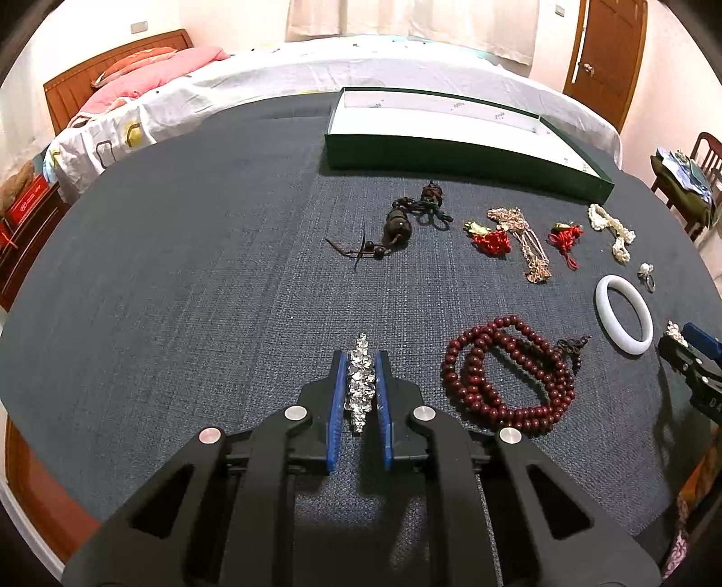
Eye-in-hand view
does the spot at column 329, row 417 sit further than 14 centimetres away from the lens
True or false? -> false
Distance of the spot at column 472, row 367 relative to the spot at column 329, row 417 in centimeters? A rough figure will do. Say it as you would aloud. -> seven centimetres
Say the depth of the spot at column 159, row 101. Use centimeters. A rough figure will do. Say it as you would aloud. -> forty-six centimetres
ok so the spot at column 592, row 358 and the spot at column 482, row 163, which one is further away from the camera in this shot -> the spot at column 482, row 163
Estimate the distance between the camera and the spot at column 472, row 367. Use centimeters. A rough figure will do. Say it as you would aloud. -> twelve centimetres
